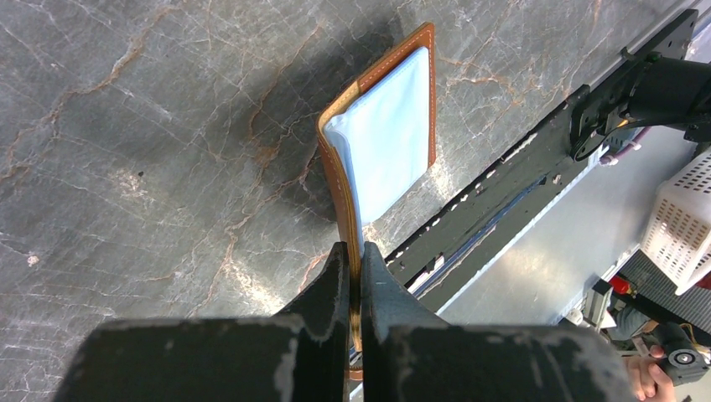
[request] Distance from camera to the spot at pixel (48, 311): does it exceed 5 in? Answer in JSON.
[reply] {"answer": true}
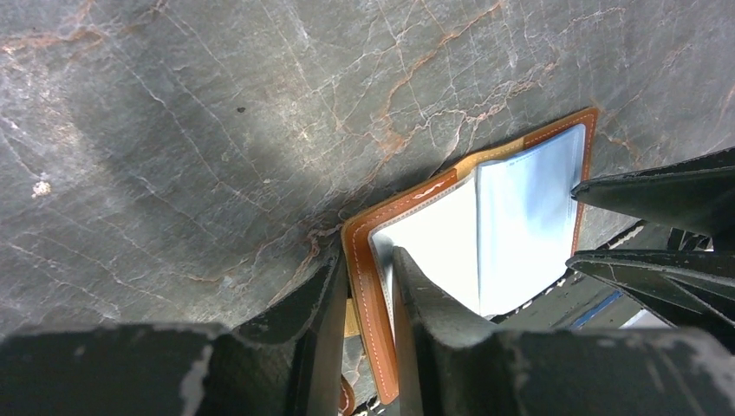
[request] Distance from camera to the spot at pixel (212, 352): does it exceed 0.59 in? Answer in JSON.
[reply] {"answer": true}
